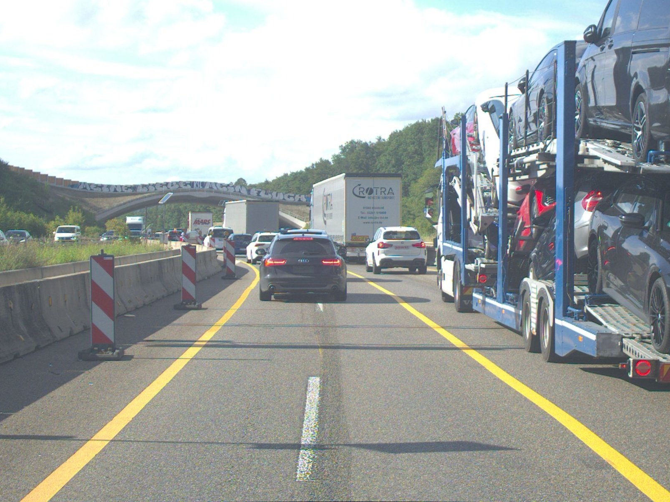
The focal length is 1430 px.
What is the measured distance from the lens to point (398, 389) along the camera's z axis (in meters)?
13.6

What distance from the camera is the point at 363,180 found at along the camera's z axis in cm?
6279

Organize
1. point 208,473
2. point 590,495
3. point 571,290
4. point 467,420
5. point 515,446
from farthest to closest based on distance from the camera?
point 571,290 → point 467,420 → point 515,446 → point 208,473 → point 590,495

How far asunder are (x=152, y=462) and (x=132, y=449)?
2.08 feet

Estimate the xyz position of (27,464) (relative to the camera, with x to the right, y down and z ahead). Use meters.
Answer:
(-1.99, 1.37, 9.31)

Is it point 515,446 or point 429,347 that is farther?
point 429,347

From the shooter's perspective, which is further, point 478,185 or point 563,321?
point 478,185

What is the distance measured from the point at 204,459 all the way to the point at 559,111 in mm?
10206

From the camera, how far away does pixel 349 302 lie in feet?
97.8

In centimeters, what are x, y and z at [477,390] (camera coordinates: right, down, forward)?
(134, 131, 1352)

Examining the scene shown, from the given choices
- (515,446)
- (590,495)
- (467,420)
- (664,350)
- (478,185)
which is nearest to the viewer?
(590,495)

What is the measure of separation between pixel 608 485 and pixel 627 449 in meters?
1.42

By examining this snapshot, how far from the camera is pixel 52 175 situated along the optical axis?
1658 centimetres

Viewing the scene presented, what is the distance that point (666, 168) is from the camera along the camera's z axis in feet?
39.9

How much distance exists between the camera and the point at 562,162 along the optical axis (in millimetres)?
16524

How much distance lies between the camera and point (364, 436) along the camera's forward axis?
10.5 m

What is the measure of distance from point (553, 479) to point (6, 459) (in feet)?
11.7

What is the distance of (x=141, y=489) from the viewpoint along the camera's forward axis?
8335mm

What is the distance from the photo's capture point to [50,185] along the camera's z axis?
16500 millimetres

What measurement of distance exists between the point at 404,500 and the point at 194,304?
19238 mm

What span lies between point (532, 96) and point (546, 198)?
4967 mm

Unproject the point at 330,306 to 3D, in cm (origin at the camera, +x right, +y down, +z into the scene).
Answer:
(-9, 108, 2830)
